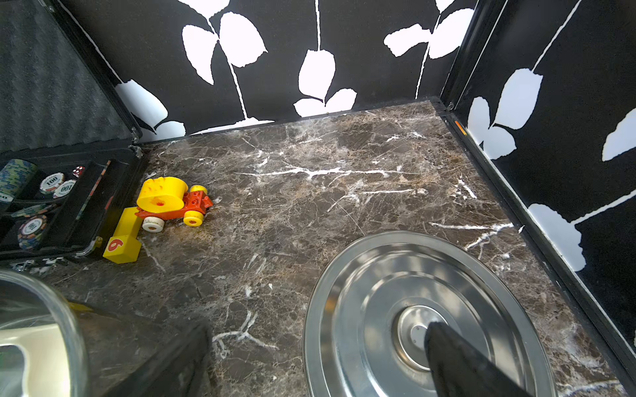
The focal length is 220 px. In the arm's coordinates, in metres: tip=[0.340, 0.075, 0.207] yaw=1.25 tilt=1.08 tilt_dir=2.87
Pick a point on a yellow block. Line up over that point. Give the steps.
Yellow block: at (122, 240)
Spot straight below the gripper: (332, 356)
Offset right in the image: about -0.299 m
Offset up in the image: about 0.129 m
Image right, in the arm's axes = (cos(yaw), sin(yaw)) = (cos(1.25), sin(1.25)) = (0.315, 0.949)
Image up, in the arm's axes = (-sin(yaw), cos(yaw)) = (-0.949, 0.315)
Move = offset right * image right + offset up * image up = -0.299 * (0.315, 0.949) + 0.129 * (-0.949, 0.315) = (-0.217, -0.243) m
Goal = tip + move = (0.340, 0.075) + (-0.217, -0.243) = (0.123, -0.168) m
Length of the move = sqrt((-0.217)^2 + (-0.243)^2) = 0.326 m
Lined up before the move (within 0.02 m)? 0.326 >= 0.02, so no
